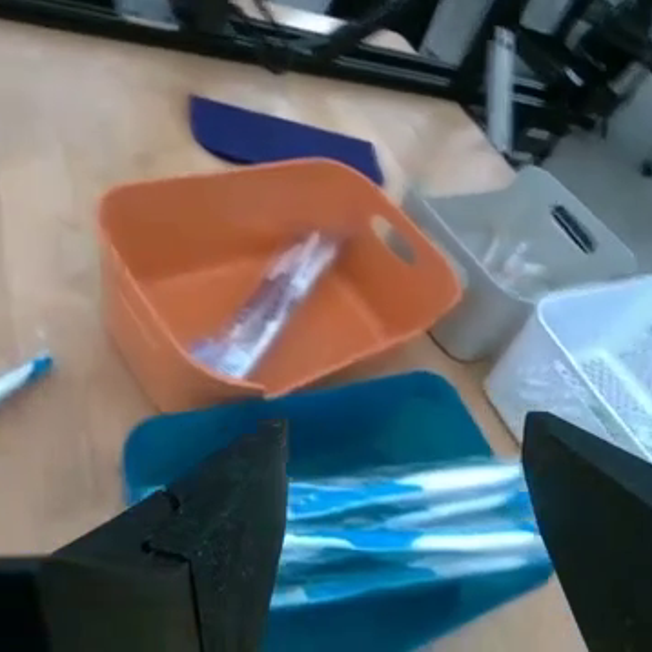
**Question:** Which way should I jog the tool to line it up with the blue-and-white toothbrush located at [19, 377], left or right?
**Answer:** left

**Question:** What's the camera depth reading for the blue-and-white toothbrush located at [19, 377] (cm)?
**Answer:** 30.6 centimetres

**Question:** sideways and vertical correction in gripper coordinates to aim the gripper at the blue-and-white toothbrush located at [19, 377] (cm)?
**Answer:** 18.3 centimetres to the left; 7.2 centimetres down

